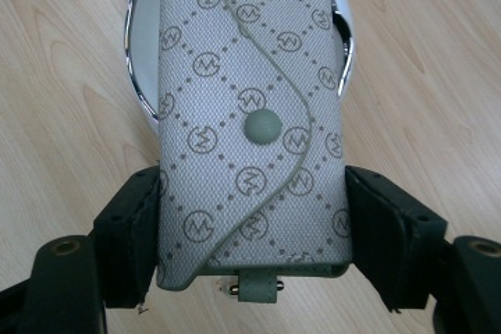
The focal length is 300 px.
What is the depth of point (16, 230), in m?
0.214
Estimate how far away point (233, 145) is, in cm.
8.5
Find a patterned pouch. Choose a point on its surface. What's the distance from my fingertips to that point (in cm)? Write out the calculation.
Where the fingertips would meet: pixel (253, 184), depth ≈ 11.2 cm
Patterned pouch: pixel (251, 139), depth ≈ 8.5 cm
Forward = object depth − fingertip depth = 8.5 − 11.2 = -2.7 cm
Right of the fingertips ≈ -0.3 cm
Down from the fingertips ≈ -1.4 cm
Total distance = √(forward² + right² + down²) = √((-2.7)² + (-0.3)² + (-1.4)²) = 3.1 cm
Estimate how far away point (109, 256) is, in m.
0.067
